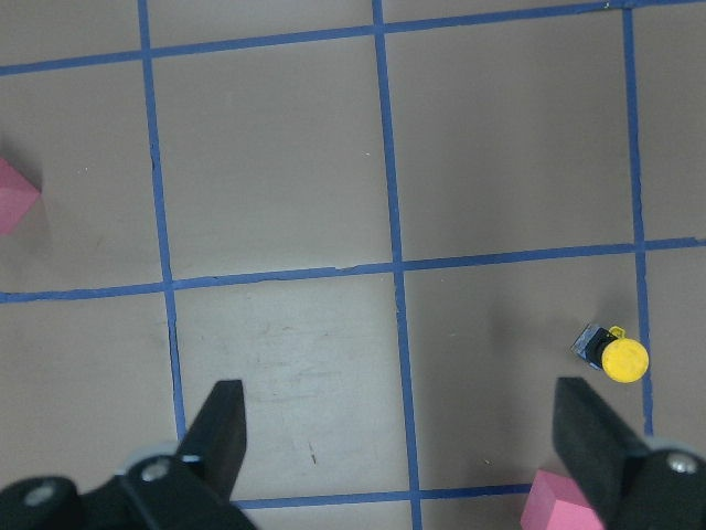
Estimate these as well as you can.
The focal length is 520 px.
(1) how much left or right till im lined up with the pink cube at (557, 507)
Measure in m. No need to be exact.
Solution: 0.16 m right
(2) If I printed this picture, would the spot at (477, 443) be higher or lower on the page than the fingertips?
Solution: lower
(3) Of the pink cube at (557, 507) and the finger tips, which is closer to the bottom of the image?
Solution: the pink cube at (557, 507)
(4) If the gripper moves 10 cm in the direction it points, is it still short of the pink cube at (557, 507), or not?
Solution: yes
